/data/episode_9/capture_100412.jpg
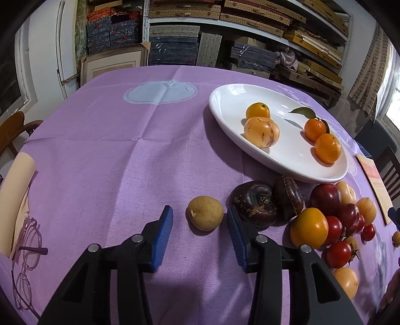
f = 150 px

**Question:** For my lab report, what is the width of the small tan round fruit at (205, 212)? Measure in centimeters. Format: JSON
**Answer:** {"answer_cm": 2.8}

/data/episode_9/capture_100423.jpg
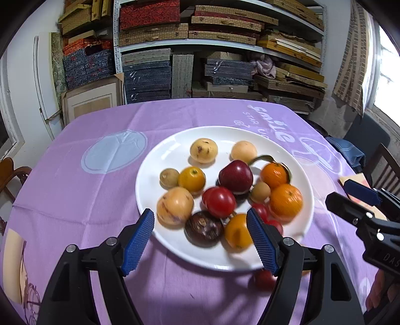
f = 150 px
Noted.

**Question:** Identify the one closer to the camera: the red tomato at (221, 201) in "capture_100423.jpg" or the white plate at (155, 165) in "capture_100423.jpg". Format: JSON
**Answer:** {"answer": "red tomato"}

